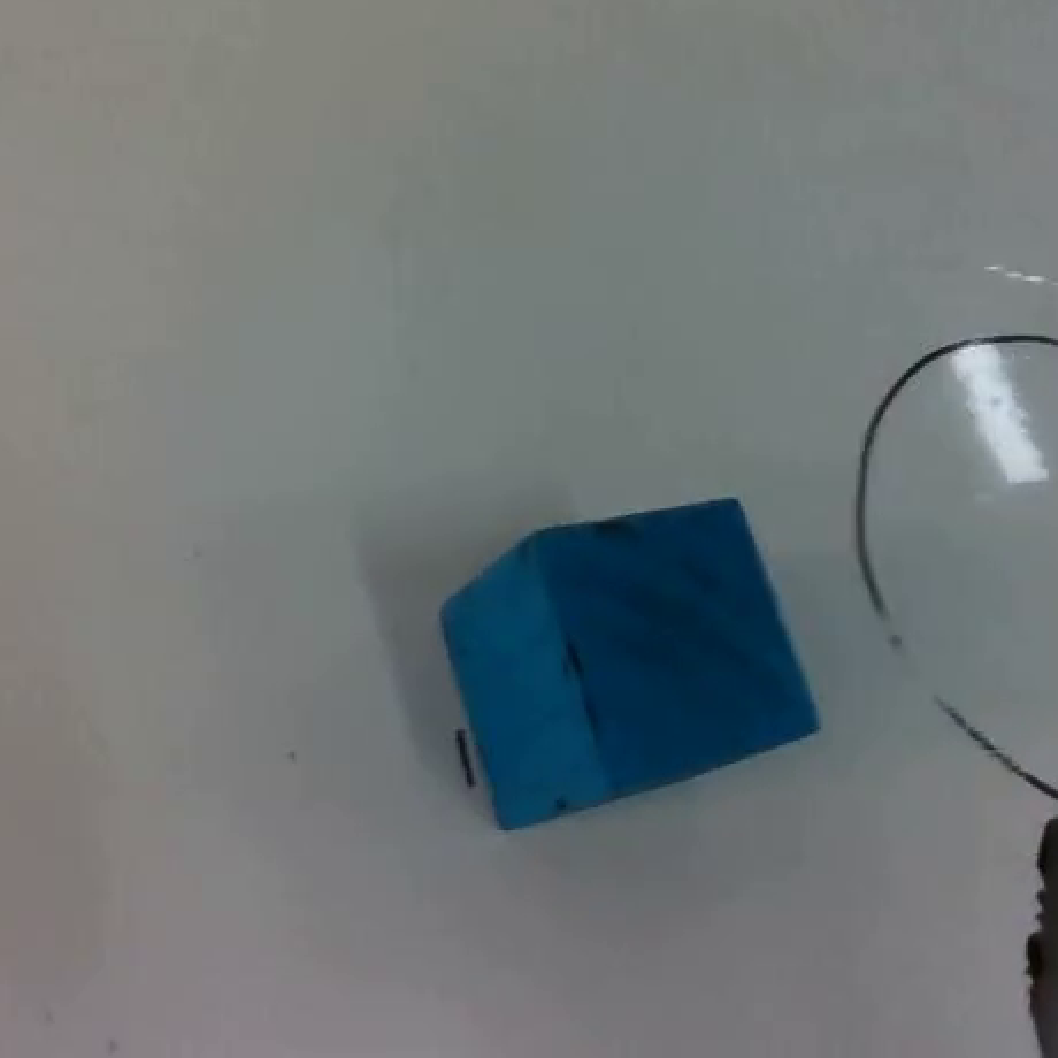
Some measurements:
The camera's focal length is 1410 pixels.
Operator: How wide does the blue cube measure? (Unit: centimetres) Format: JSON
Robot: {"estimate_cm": 6.8}
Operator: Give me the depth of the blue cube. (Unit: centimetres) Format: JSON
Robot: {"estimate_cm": 25.9}
